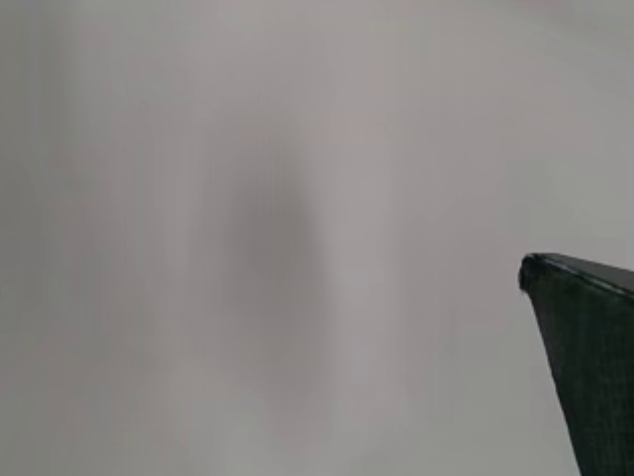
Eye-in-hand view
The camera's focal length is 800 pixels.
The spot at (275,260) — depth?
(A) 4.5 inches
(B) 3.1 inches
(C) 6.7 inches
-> C
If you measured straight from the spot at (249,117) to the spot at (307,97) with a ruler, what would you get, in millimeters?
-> 16 millimeters
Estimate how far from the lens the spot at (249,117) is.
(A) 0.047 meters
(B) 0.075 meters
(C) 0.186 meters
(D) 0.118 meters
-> C
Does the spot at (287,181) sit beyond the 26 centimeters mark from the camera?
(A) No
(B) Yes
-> A
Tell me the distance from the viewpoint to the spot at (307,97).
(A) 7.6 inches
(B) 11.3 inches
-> A
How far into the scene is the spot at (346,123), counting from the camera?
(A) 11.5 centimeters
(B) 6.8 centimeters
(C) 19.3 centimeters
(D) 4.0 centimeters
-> C
